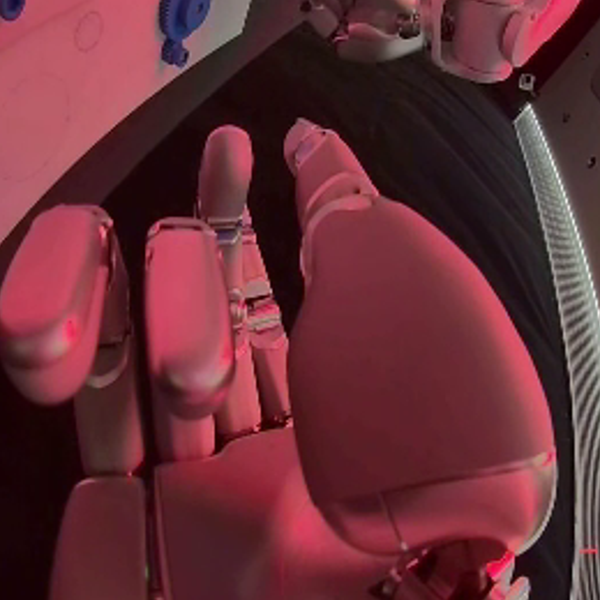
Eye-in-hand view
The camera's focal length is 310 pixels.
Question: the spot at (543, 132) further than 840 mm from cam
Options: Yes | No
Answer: Yes

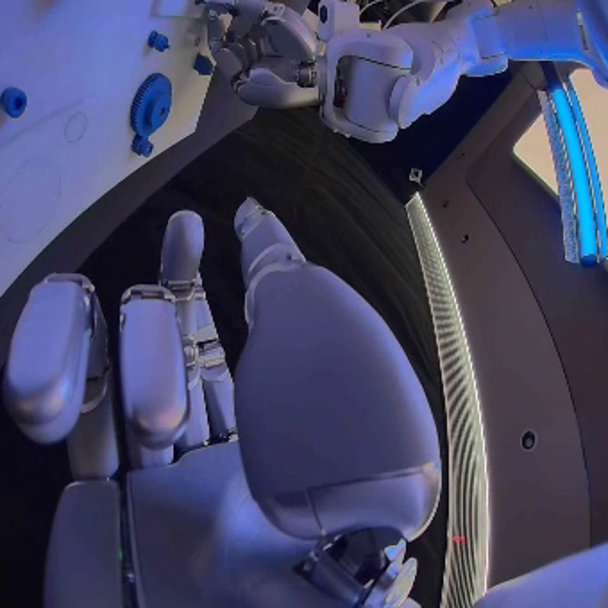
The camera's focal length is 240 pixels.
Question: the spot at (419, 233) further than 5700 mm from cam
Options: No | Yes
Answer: No

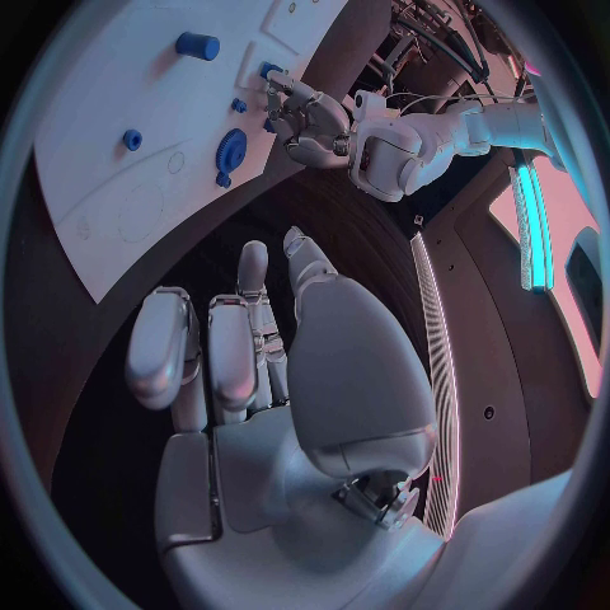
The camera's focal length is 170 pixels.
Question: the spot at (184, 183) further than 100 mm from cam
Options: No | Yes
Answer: Yes

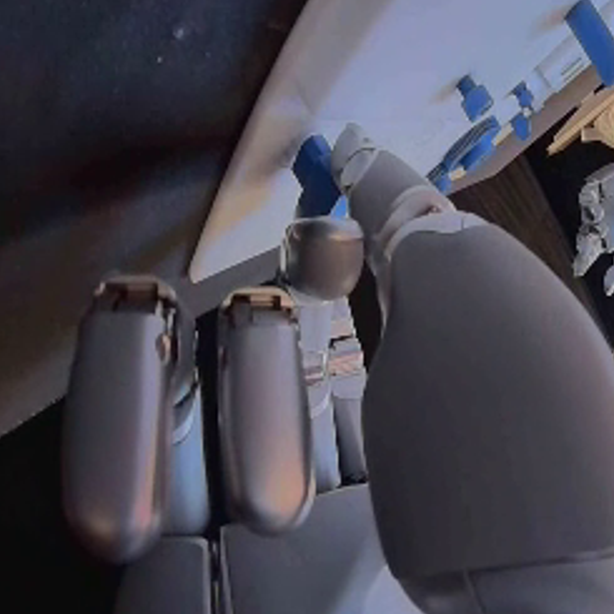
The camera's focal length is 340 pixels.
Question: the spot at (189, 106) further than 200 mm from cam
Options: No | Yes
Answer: No

